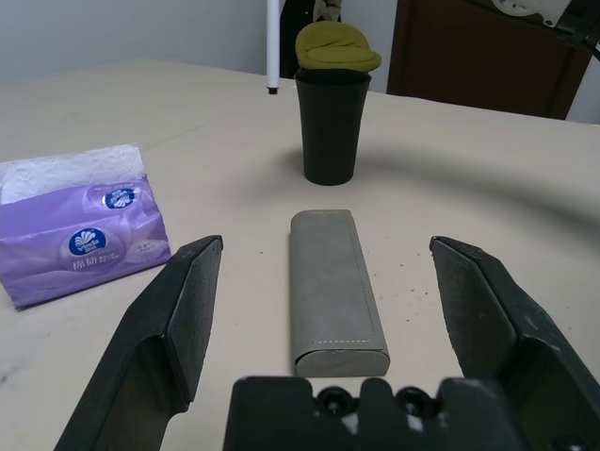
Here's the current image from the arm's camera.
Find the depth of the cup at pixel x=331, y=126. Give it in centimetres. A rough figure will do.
39
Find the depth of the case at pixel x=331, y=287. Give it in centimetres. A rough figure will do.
26
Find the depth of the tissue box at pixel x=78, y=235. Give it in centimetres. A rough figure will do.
27
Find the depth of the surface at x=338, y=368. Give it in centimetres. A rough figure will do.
23
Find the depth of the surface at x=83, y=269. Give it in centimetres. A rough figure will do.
28
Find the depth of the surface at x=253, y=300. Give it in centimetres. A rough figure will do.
29
